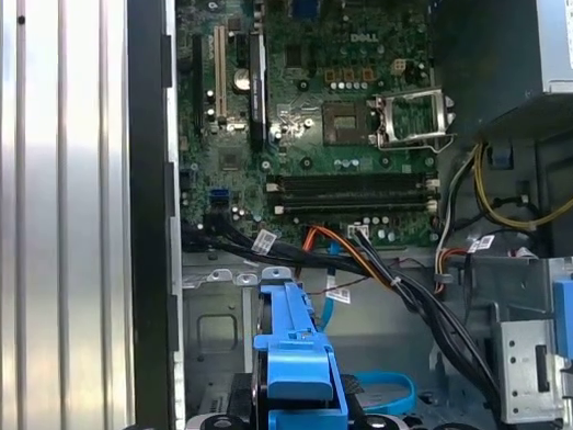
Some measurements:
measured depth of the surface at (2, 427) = 0.380m
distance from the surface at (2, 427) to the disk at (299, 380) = 0.402m
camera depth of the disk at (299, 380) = 0.121m
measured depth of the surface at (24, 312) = 0.392m
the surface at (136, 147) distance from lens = 0.241m
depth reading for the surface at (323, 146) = 0.415m
